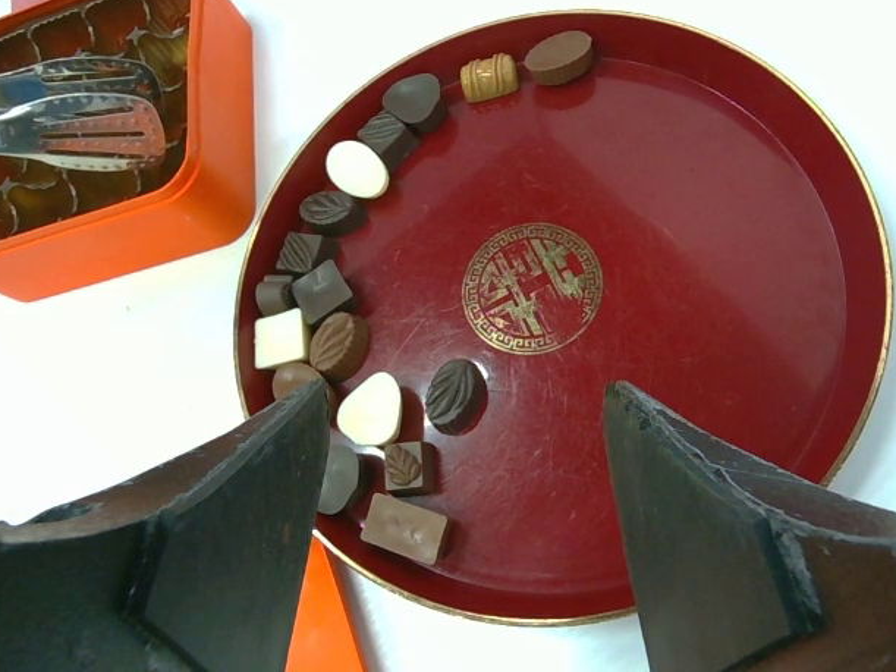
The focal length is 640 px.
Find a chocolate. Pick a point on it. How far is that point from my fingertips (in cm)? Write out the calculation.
Where the fingertips would meet: at (463, 393), depth ~ 15.0 cm
Chocolate: at (406, 528), depth ~ 27.6 cm
Forward = object depth - fingertip depth = 27.6 - 15.0 = 12.6 cm
Right of the fingertips ~ -2.6 cm
Down from the fingertips ~ 7.4 cm
Distance = sqrt(forward**2 + right**2 + down**2) = sqrt(12.6**2 + (-2.6)**2 + 7.4**2) = 14.8 cm
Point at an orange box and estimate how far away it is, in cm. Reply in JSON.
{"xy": [186, 217], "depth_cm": 34.6}
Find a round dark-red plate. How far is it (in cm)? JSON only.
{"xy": [622, 231], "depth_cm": 31.1}
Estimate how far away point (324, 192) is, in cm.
35.0
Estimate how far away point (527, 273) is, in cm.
31.6
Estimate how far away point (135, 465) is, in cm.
34.3
